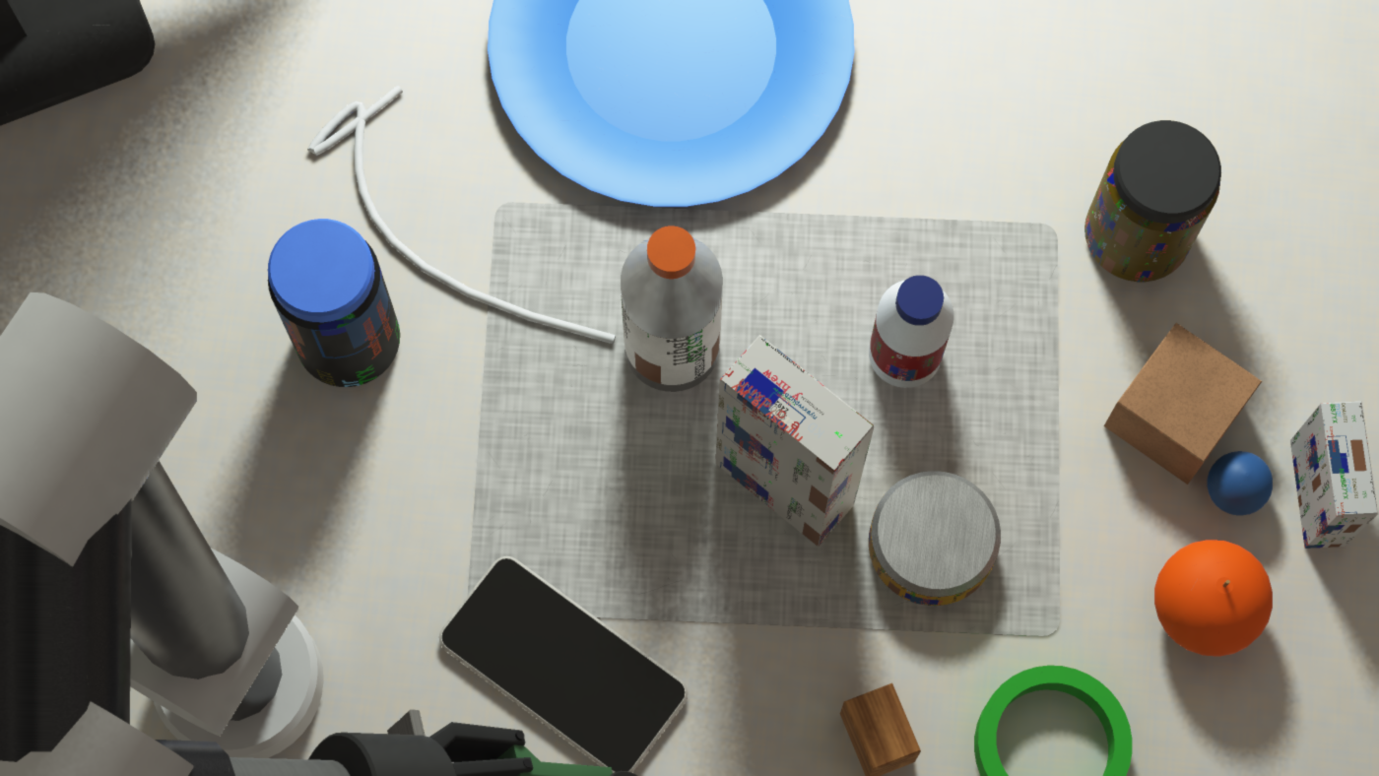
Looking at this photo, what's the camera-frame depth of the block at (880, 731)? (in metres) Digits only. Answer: 1.54
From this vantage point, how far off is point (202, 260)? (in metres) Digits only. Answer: 1.68
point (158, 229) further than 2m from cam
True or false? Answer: False.
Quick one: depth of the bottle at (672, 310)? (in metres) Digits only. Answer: 1.52
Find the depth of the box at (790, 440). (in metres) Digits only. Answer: 1.46
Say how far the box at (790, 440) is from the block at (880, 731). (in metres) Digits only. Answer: 0.21
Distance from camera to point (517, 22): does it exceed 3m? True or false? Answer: False.
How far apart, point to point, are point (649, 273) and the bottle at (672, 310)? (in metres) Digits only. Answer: 0.03
